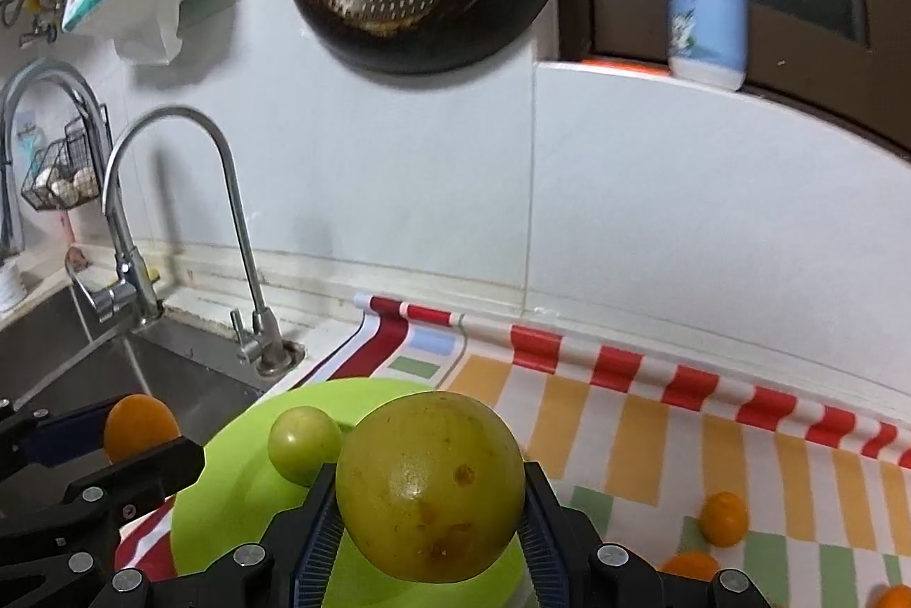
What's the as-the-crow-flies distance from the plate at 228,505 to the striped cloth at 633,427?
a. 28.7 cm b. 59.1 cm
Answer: a.
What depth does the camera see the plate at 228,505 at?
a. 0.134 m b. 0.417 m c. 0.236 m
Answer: c.
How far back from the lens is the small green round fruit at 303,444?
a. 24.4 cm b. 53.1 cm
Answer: a.
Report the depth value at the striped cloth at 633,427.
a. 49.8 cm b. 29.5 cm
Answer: b.
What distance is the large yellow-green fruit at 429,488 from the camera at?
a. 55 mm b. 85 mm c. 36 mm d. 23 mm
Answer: b.
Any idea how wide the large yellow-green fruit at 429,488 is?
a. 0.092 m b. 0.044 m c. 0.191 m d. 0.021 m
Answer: b.
